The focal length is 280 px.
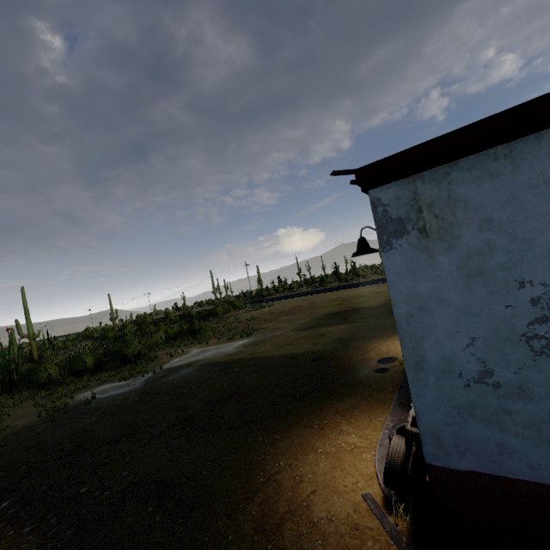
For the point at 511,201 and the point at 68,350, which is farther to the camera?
the point at 68,350

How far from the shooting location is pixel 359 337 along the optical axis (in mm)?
13055

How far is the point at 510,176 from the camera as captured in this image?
2488 mm

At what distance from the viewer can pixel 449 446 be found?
2980mm

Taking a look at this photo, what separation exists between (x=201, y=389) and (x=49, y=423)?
6500 millimetres

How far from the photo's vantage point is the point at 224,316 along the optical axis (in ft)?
122

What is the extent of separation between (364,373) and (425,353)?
19.2ft

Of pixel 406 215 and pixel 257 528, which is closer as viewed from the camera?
pixel 406 215

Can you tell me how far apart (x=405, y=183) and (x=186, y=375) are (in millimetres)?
13254

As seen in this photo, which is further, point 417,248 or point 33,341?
point 33,341

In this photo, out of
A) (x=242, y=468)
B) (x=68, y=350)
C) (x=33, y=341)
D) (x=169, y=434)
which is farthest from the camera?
(x=68, y=350)

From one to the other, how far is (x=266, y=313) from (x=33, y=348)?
29839 millimetres

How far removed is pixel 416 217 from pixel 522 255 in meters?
0.96

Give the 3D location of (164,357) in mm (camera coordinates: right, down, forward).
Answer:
(-8132, 6043, 20250)

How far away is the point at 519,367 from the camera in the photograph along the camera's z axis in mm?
2590

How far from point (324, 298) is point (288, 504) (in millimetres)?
28595

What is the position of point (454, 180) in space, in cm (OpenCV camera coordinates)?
(177, -93, 271)

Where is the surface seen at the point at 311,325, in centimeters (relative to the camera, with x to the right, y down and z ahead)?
(247, 340, 1861)

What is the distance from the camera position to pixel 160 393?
11555 millimetres

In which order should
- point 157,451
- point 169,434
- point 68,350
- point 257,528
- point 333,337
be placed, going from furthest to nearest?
point 68,350 > point 333,337 > point 169,434 > point 157,451 > point 257,528

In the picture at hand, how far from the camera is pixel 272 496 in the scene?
4316 millimetres

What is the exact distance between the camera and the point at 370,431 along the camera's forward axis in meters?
5.34

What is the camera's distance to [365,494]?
388cm
